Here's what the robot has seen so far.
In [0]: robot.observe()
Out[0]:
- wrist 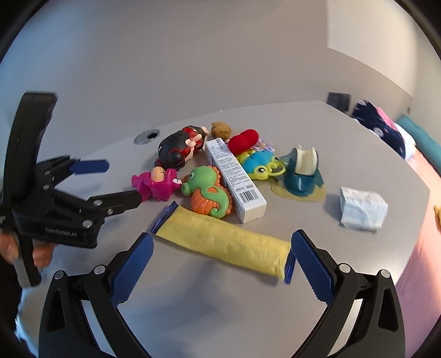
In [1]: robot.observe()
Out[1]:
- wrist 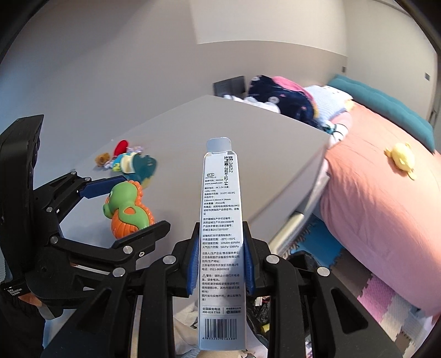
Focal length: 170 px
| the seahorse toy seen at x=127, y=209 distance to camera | 5.5 in |
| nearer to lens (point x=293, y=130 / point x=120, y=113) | point x=293, y=130 |
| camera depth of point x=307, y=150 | 11.8 in |
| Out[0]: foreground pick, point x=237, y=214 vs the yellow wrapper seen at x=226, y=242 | the yellow wrapper seen at x=226, y=242 |
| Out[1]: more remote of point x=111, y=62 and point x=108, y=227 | point x=111, y=62 |
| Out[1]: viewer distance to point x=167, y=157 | 13.3 in |
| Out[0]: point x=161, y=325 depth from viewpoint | 4.3 in |
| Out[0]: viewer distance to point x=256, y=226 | 7.1 in |
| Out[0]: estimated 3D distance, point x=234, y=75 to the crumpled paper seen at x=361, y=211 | 15.1 in |
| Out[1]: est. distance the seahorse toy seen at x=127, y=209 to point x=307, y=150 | 12.4 in |
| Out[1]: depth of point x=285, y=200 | 11.6 in |
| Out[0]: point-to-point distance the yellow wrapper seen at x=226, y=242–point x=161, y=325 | 4.2 in |
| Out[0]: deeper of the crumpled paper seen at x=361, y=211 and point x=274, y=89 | point x=274, y=89 |
